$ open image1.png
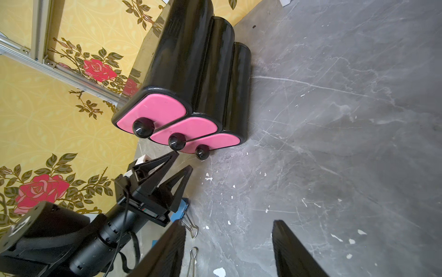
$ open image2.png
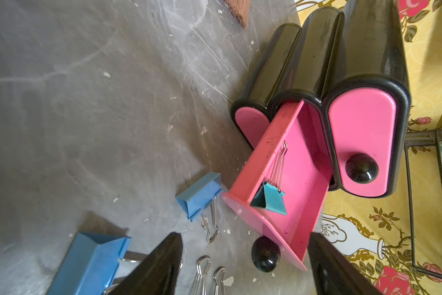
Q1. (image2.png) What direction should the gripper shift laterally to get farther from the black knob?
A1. Left

